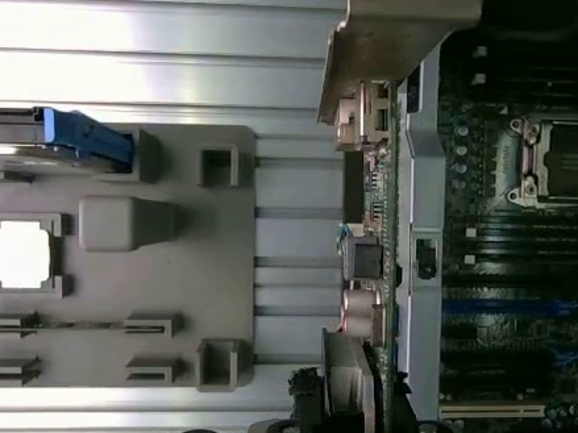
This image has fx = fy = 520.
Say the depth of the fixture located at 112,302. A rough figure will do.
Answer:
Looks like 41cm.
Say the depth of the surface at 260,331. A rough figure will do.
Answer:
Looks like 42cm.
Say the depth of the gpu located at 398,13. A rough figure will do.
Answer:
Looks like 10cm.
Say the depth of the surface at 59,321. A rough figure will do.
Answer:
Looks like 41cm.
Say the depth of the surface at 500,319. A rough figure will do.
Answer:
Looks like 40cm.
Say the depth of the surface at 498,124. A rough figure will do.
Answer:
Looks like 40cm.
